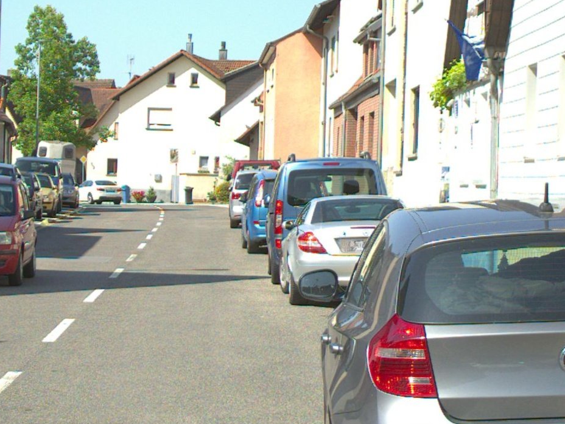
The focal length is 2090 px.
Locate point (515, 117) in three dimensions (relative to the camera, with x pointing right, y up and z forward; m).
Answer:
(3.26, 1.31, 29.22)

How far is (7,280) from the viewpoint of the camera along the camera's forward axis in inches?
1155

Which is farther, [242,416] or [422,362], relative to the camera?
[242,416]

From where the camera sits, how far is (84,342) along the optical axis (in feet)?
62.9

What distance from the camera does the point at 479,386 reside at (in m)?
7.46

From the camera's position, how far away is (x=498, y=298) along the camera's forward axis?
763 centimetres

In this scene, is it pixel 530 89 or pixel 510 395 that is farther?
pixel 530 89

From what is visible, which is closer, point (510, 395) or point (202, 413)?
point (510, 395)

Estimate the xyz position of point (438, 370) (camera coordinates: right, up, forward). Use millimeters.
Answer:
(557, -566, 7513)

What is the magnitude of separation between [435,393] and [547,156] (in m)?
19.1

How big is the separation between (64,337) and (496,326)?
12.6m

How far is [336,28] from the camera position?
78893 millimetres

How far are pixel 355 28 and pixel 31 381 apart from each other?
55.7 m

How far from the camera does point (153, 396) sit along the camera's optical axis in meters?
14.7

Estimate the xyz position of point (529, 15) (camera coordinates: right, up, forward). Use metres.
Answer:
(3.29, 2.60, 27.86)

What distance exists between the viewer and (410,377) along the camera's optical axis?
757 centimetres

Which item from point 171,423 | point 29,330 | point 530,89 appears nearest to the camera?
point 171,423

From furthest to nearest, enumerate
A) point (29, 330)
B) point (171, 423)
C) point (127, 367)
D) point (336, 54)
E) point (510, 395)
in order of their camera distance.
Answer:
point (336, 54) → point (29, 330) → point (127, 367) → point (171, 423) → point (510, 395)

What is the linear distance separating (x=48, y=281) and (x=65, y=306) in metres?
5.39

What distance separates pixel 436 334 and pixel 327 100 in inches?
2821

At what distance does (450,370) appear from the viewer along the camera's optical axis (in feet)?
24.5

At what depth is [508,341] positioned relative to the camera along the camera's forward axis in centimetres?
752

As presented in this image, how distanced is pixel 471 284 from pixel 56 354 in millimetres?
10067
